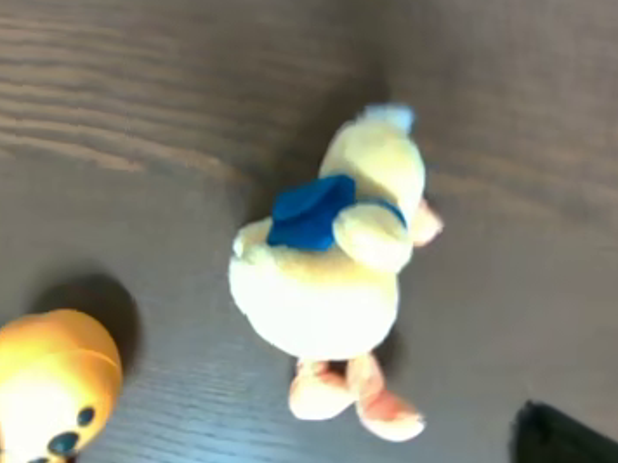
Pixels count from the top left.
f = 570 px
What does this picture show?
It shows a plush duck-like toy and part of a shiny orange figure on a dark wooden surface.
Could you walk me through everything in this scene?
A pale yellow plush bird with a blue garment and peach-colored feet lies on a dark wood-grain surface. At the lower left is part of a rounded, shiny orange-yellow object with dark spots like a face. A blurry black shape pokes in at the lower right corner.
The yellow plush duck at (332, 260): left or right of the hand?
Right
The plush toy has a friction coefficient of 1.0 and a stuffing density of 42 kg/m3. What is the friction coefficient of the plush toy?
The plush toy's friction coefficient is 1.0.
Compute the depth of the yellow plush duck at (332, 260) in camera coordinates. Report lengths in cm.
Roughly 23.4cm
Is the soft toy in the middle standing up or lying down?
It is lying down on its side.
